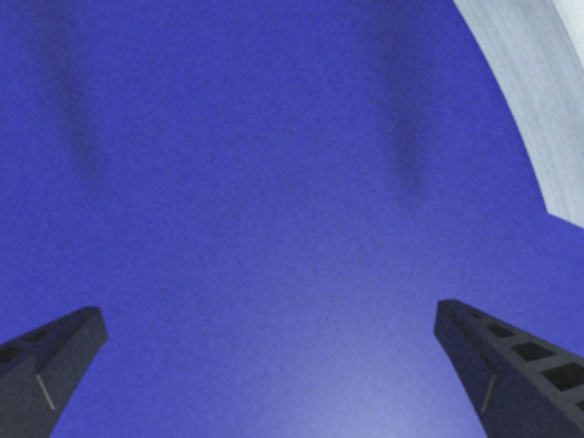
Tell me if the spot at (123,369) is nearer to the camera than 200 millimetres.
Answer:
Yes
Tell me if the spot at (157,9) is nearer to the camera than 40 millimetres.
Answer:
No
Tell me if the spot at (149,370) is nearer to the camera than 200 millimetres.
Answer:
Yes
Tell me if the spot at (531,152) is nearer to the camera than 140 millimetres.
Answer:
Yes
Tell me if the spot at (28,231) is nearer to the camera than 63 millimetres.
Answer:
No
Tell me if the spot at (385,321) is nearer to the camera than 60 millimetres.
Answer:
No
